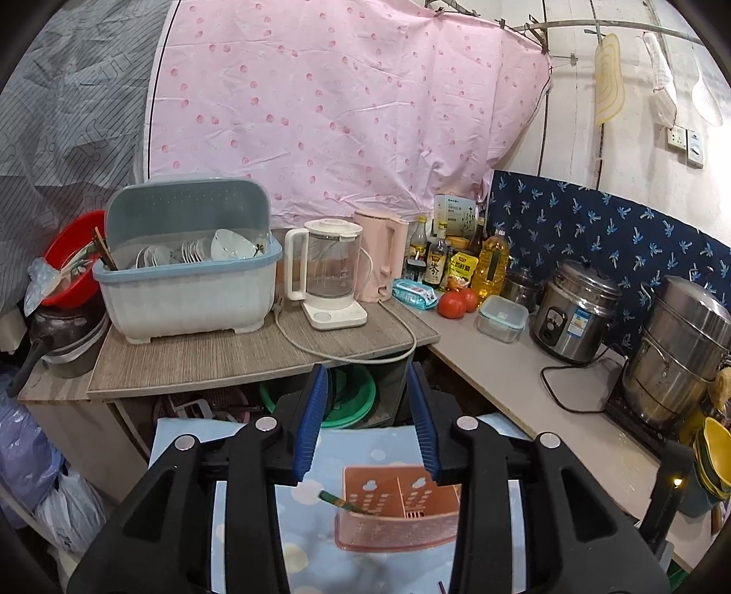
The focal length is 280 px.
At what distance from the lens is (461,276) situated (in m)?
0.950

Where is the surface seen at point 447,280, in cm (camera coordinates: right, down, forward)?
(29.1, -5.9, 98.2)

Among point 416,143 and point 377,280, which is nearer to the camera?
point 377,280

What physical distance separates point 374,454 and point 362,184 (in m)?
0.739

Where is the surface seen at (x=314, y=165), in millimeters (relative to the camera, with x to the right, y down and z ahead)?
(-145, -367, 719)

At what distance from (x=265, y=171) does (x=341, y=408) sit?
2.315ft

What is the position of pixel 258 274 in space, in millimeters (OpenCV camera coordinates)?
(-204, -43, 506)

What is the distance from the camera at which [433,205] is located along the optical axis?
1.060 m

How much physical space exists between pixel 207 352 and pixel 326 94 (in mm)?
712

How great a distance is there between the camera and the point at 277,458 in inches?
2.57

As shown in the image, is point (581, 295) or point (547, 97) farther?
point (547, 97)

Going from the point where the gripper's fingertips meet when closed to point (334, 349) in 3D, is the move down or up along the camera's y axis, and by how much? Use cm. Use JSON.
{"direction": "down", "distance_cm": 7.3}

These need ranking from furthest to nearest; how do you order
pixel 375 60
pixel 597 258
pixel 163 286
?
pixel 597 258 > pixel 375 60 > pixel 163 286

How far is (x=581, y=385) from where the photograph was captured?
559 mm

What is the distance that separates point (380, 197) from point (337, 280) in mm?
391

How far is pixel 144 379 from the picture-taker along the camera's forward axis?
1.234 feet

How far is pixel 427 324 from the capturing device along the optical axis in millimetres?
727

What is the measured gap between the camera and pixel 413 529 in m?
0.219

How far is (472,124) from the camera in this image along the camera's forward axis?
34.15 inches

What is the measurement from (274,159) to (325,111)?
0.195m

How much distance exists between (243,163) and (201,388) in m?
0.544

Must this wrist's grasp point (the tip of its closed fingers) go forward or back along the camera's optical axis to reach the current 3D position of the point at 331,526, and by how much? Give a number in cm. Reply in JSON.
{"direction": "forward", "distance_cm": 15.3}

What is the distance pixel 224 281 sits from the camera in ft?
1.540

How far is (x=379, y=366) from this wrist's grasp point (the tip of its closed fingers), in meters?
0.727

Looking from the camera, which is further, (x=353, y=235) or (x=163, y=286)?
(x=353, y=235)

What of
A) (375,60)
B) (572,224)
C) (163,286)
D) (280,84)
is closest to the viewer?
(163,286)

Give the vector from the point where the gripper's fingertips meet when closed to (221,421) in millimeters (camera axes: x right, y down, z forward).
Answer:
(-255, 186, 285)
